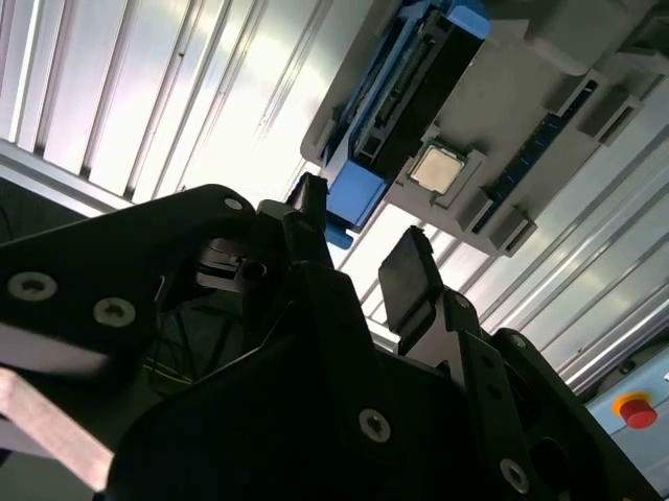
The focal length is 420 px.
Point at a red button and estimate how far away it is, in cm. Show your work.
Pixel: (638, 412)
Edge pixels: (627, 424), (647, 404)
Size in the image = √((647 - 627)² + (424 - 404)²) = 28 px
Real size ≈ 2.9 cm
Distance = focal length × real size / size in the image = 420 × 2.9 / 28 = 43.5 cm
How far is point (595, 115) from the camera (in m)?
0.310
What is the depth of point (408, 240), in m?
0.148
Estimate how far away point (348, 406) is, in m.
0.065
